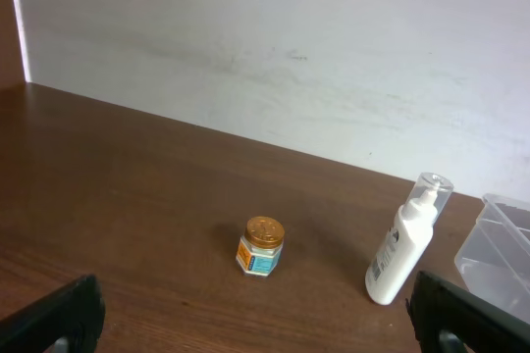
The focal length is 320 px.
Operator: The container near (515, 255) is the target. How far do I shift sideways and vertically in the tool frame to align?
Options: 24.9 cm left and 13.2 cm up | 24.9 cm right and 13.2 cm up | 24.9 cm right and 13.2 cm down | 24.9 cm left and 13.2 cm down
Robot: 24.9 cm right and 13.2 cm down
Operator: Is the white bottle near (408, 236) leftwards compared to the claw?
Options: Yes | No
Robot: No
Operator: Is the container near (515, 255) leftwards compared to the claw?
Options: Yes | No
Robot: No
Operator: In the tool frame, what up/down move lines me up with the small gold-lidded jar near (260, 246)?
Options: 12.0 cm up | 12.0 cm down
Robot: 12.0 cm down
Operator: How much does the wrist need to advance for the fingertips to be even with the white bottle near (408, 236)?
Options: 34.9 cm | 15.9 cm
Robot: 15.9 cm
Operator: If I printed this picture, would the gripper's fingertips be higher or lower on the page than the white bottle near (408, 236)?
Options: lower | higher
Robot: lower
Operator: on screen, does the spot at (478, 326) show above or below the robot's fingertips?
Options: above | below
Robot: below
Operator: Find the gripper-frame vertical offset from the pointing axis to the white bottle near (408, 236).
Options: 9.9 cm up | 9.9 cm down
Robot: 9.9 cm down
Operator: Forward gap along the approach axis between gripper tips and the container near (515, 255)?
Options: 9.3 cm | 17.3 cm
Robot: 17.3 cm
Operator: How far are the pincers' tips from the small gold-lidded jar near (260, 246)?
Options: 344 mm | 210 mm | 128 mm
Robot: 210 mm
